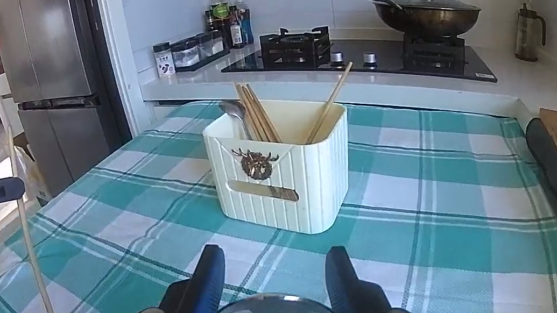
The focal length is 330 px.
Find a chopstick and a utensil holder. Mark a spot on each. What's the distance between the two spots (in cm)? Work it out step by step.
Chopstick: pixel (325, 110), depth ≈ 43.0 cm
Utensil holder: pixel (292, 185), depth ≈ 37.0 cm
Offset in the image plane ≈ 10.6 cm
Depth offset = 43.0 - 37.0 = 6.0 cm
Distance = √(offset in the image plane² + depth offset²) = √(10.6² + 6.0²) = 12.2 cm
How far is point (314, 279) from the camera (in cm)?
34.0
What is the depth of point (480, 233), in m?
0.345
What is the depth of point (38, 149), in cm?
140.4
